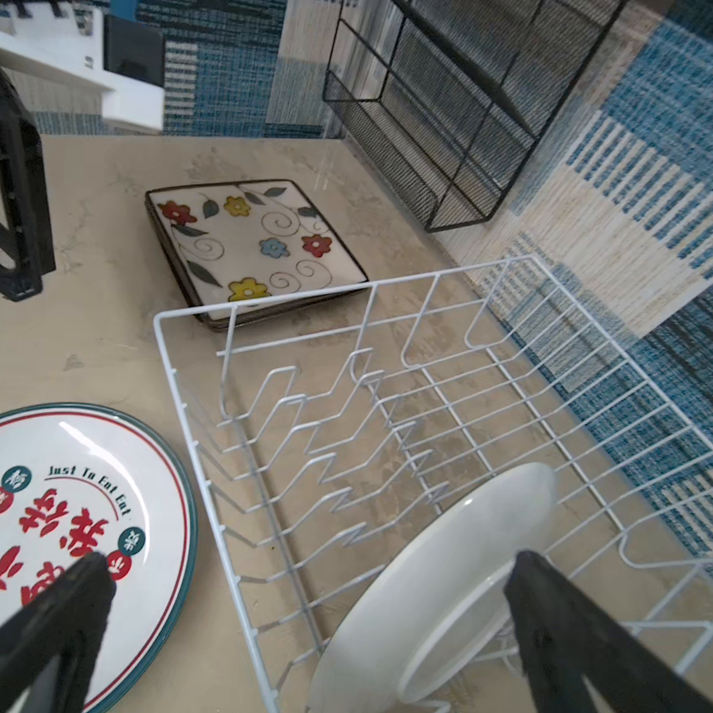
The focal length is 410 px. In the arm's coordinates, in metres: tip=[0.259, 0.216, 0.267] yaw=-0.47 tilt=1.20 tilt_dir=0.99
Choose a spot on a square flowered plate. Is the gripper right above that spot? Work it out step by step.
Square flowered plate: pixel (250, 242)
Spot straight below the gripper: (201, 681)
Gap right in the image ≈ -0.011 m, after correcting for the viewing angle (in raw pixels, the point is right of the landing spot)
Gap up in the image ≈ 0.397 m
Image right, in the arm's axes = (cos(yaw), sin(yaw)) = (cos(-0.47), sin(-0.47)) = (0.892, -0.453)
Image up, in the arm's axes = (-sin(yaw), cos(yaw)) = (0.453, 0.892)
Move = gap right × image right + gap up × image up = -0.011 × (0.892, -0.453) + 0.397 × (0.453, 0.892) = (0.170, 0.359) m
New position = tip + move = (0.259, 0.216) + (0.170, 0.359) = (0.429, 0.575) m
Length of the move = √(0.170² + 0.359²) = 0.397 m
Lined up (within 0.02 m)? 0.397 ≥ 0.02, so no
